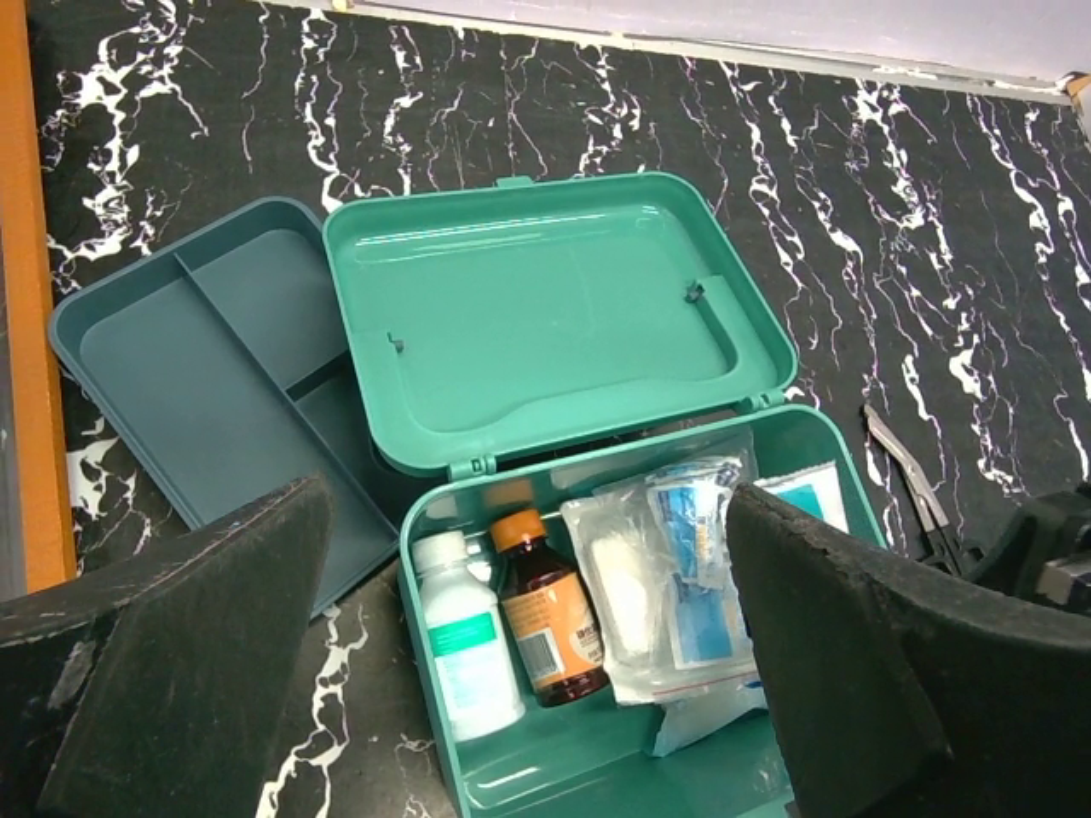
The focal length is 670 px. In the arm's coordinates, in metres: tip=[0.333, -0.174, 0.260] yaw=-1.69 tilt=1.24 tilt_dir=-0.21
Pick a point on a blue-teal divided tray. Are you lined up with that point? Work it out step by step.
Blue-teal divided tray: pixel (210, 350)
Going straight down, the gripper lands at: (426, 590)
Offset right in the image ~ -0.131 m
Offset up in the image ~ 0.134 m
Image right, in the arm's axes = (cos(yaw), sin(yaw)) = (cos(-1.69), sin(-1.69)) = (-0.119, -0.993)
Image up, in the arm's axes = (-sin(yaw), cos(yaw)) = (0.993, -0.119)
Move = offset right * image right + offset up * image up = -0.131 * (-0.119, -0.993) + 0.134 * (0.993, -0.119) = (0.149, 0.114) m
Target = tip + move = (0.333, -0.174) + (0.149, 0.114) = (0.482, -0.060) m
Length of the move = sqrt(0.149**2 + 0.114**2) = 0.188 m
Lined up (within 0.02 m)? 0.188 >= 0.02, so no
